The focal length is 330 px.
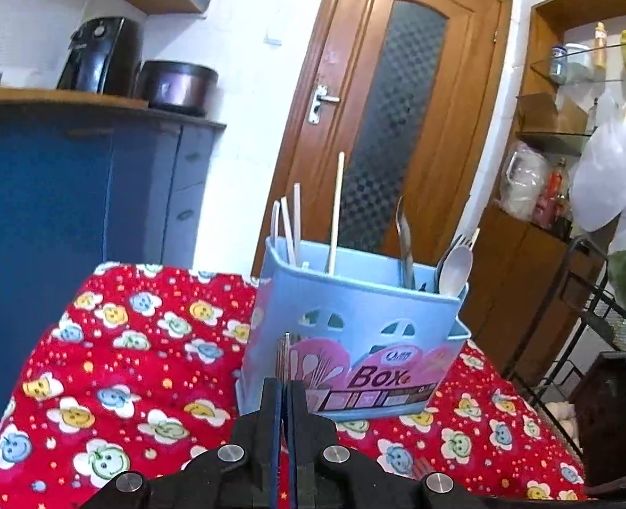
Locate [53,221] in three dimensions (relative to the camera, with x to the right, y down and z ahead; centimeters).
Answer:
(-47.3, -8.1, 47.0)

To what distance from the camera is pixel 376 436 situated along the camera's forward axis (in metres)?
0.24

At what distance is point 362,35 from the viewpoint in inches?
47.57

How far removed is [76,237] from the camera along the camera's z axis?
557mm

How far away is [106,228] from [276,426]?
0.77 meters

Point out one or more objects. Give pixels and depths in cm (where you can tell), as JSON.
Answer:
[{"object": "white plastic spoon", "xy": [459, 268], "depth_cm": 29.4}, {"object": "thin metal fork", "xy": [283, 359]}, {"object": "red smiley-flower cloth", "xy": [124, 364], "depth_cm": 24.9}]

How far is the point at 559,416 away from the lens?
387 mm

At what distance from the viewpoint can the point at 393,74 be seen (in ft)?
4.16

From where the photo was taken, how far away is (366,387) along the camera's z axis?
243 mm

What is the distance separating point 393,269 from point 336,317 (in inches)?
3.77

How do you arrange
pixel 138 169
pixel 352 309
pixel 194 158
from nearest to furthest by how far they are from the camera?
pixel 352 309 → pixel 138 169 → pixel 194 158

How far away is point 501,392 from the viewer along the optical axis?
1.239 ft

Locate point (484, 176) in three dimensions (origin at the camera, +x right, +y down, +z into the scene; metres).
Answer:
(0.806, -0.389, 1.372)

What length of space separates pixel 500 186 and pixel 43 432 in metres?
1.50

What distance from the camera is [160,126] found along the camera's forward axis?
0.81 m

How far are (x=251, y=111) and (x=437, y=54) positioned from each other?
2.919 feet

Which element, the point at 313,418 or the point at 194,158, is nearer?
the point at 313,418

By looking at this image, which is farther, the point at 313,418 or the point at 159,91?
the point at 159,91
